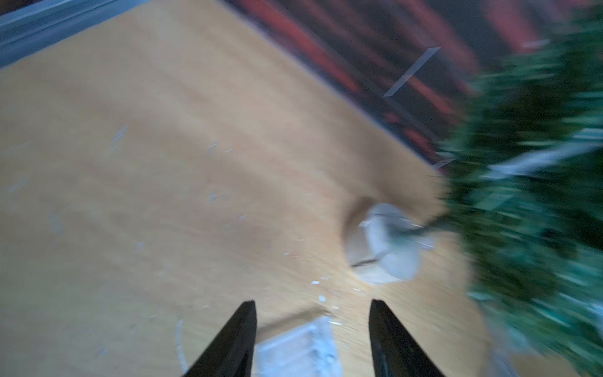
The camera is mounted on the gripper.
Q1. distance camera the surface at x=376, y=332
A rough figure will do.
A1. 71 mm.

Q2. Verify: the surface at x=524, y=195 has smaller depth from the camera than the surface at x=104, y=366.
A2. Yes.

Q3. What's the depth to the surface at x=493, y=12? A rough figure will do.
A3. 300 mm.

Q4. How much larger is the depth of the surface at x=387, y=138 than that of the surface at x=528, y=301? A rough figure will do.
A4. 334 mm.

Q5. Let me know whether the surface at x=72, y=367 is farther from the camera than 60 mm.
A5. Yes.

